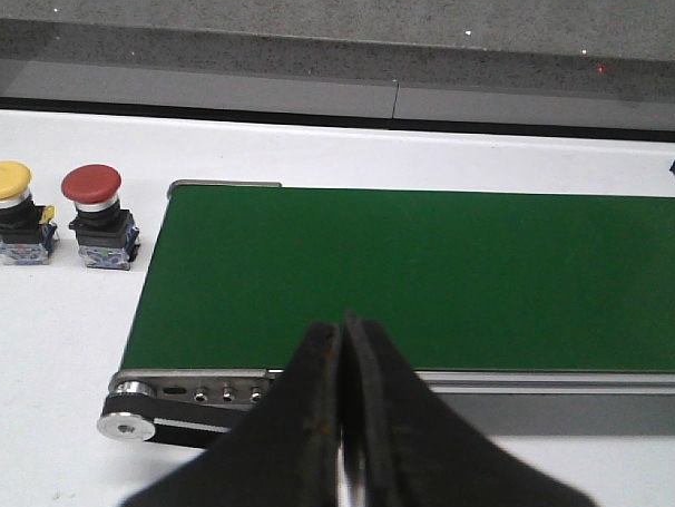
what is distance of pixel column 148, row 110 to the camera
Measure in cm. 57.0 cm.
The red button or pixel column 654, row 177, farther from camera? Pixel column 654, row 177.
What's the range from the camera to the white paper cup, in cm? Not visible.
